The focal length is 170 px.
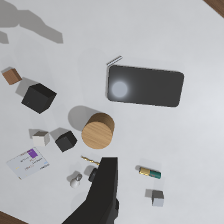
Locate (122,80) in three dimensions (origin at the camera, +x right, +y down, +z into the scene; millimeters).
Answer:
(22, -61, 317)

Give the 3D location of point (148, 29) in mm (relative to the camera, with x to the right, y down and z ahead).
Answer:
(67, -146, 292)

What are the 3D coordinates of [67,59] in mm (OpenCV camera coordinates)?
(-80, -97, 326)

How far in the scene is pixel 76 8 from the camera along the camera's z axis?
0.30 m

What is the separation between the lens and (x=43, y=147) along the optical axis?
393 mm

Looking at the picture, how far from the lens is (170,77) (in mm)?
305

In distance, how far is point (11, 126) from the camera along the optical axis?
0.38m

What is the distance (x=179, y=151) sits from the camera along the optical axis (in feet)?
1.19

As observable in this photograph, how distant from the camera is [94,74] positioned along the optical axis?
0.33 metres

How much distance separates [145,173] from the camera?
371 mm

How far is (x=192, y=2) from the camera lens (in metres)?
0.27

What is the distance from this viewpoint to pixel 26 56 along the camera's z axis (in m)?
0.33
